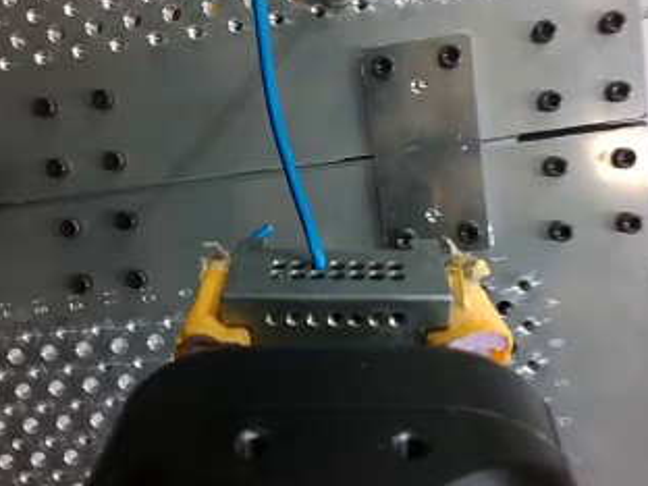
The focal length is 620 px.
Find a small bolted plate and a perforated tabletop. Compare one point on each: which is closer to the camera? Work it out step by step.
Small bolted plate: pixel (426, 144), depth ~ 31.4 cm
Perforated tabletop: pixel (1, 246), depth ~ 34.8 cm
Comparison: 31.4 < 34.8
Closer: small bolted plate
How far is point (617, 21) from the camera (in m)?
0.30
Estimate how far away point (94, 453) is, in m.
0.35
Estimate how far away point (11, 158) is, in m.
0.35
